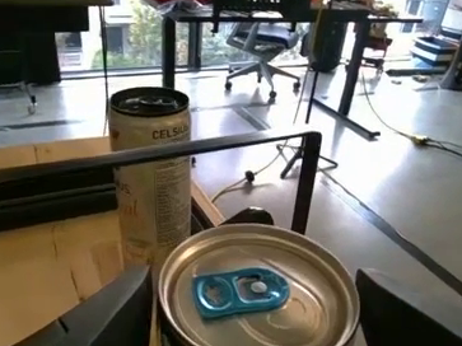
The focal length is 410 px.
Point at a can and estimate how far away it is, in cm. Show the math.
Pixel: (259, 300)
Endpoints: (159, 332), (354, 332)
Size in the image = 354 - 159 = 195 px
Actual size: about 4.4 cm
Depth = focal length * actual size / size in the image = 410 * 4.4 / 195 = 9.3 cm
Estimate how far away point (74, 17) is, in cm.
72.6
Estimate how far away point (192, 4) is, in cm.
203.9
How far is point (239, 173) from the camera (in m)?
2.324
